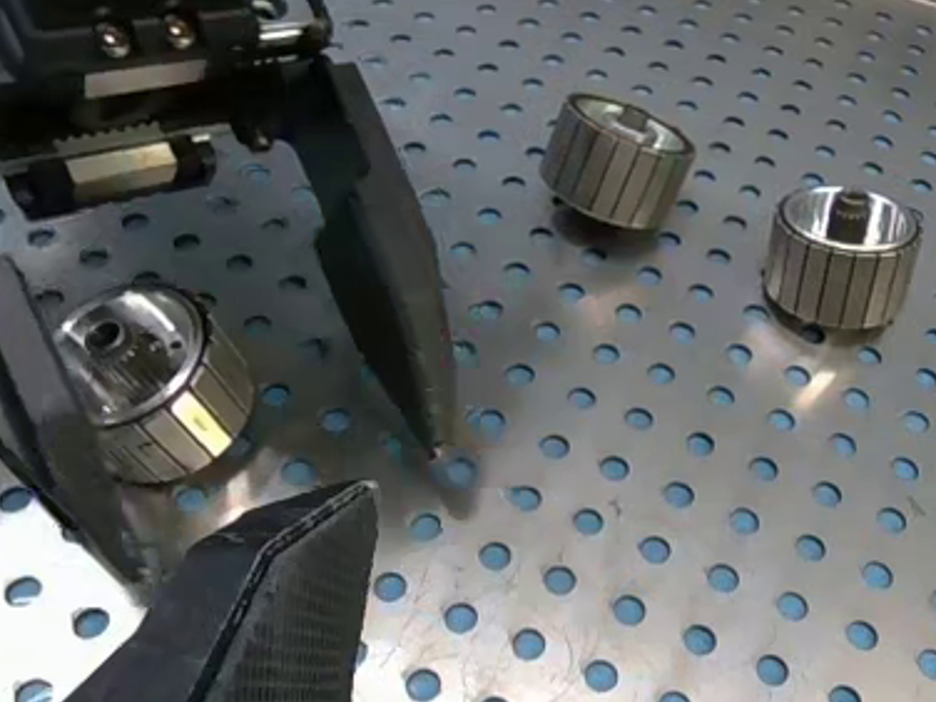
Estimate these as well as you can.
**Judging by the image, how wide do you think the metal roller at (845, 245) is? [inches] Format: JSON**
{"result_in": 1.4}

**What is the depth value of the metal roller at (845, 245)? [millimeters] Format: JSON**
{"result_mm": 229}

